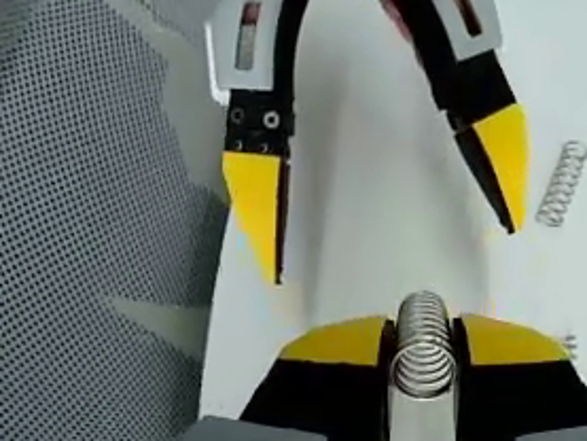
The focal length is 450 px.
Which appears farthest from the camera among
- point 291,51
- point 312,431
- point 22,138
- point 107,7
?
point 107,7

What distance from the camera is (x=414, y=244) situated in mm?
237

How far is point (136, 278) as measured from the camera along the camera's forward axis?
25.6 centimetres

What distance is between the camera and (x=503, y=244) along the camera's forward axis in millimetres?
223

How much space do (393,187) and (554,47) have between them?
0.516 ft

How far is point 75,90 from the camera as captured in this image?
0.222 meters

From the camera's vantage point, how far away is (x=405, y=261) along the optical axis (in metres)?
0.236

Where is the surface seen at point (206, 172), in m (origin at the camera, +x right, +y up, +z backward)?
(-0.060, 0.030, -0.303)

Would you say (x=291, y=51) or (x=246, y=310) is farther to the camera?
(x=246, y=310)

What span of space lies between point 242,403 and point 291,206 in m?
0.118

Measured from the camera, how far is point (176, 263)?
11.09 inches

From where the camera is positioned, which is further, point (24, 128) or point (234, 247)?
point (234, 247)

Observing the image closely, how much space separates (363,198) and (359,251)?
3.2 cm

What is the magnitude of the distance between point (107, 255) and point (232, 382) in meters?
0.096

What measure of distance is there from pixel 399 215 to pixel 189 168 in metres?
0.139

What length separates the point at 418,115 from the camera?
267 millimetres

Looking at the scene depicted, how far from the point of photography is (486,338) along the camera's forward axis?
95 millimetres

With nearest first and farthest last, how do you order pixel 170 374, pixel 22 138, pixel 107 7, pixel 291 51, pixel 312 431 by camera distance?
pixel 312 431 → pixel 291 51 → pixel 22 138 → pixel 107 7 → pixel 170 374

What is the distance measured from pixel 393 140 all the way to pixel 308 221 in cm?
7.1

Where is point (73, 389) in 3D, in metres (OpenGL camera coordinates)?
(-0.122, -0.094, -0.209)

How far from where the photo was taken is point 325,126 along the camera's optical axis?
282 millimetres

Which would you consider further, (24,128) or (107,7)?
(107,7)

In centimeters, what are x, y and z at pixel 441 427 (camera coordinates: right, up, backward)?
(6.5, -10.6, -19.9)
